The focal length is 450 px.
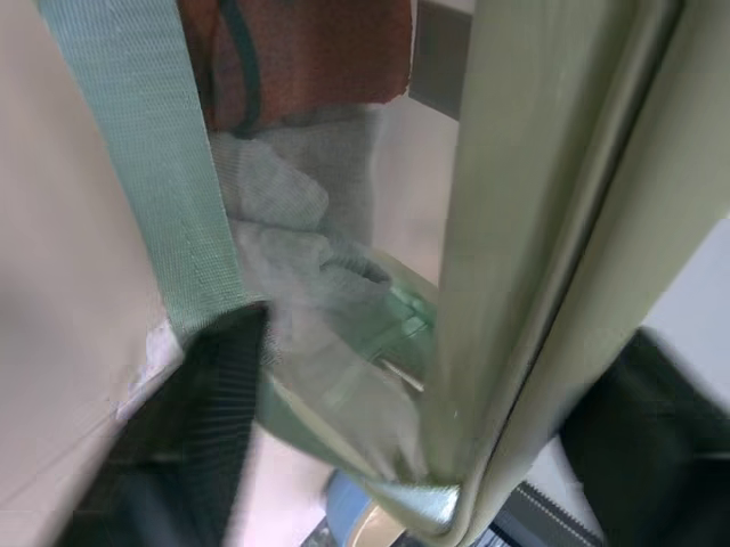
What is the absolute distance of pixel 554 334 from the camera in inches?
2.49

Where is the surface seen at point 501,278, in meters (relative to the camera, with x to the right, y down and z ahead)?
(0.020, 0.001, 0.065)

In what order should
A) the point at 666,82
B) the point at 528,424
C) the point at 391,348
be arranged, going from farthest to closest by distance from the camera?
the point at 391,348 > the point at 528,424 > the point at 666,82

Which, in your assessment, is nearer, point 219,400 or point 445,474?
point 219,400

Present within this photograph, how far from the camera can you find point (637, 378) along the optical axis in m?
0.063

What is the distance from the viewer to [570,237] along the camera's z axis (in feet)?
0.187

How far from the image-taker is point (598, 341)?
0.062 metres

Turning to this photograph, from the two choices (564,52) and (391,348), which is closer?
(564,52)

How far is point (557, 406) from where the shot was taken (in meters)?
0.068

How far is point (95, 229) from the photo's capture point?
0.461 feet

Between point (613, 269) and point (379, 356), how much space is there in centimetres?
8.9

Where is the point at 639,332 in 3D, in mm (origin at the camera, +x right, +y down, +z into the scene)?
(43, 9, 68)

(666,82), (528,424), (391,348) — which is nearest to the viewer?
(666,82)

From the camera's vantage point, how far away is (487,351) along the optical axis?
0.072m

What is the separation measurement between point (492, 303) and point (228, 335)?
0.047m

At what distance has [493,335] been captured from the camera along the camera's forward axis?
7.0 centimetres

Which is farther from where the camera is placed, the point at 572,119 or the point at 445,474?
the point at 445,474

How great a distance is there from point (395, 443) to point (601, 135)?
0.277ft

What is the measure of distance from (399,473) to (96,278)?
11.7 centimetres

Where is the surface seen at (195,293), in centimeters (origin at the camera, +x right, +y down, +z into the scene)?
(-4.3, 0.5, 11.6)

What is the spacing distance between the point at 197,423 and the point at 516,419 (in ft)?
0.162

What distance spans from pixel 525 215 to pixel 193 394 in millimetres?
54

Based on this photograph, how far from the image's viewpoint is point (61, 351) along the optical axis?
15.2cm
